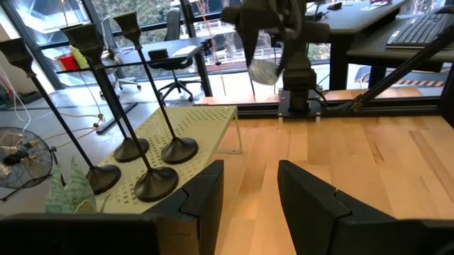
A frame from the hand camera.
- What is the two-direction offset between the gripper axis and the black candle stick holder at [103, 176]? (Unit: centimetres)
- Left: 22.0 cm, then down: 14.6 cm.
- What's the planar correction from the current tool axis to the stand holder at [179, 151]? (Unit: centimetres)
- Left: 9.9 cm, then down: 11.9 cm.
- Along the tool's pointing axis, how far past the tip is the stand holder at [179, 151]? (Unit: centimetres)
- 26.9 cm.
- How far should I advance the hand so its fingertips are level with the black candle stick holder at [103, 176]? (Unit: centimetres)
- 23.3 cm.
